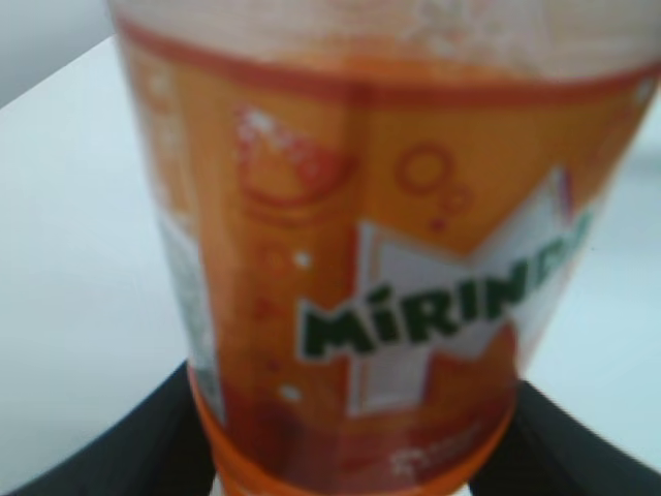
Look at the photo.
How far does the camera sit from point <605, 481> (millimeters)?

About 68 mm

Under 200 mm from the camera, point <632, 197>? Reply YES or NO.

NO

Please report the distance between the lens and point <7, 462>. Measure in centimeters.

About 16.4 cm

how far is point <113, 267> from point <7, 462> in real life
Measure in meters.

About 0.099 m

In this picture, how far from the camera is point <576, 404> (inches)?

About 7.8 in

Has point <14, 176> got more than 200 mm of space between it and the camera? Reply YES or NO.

YES

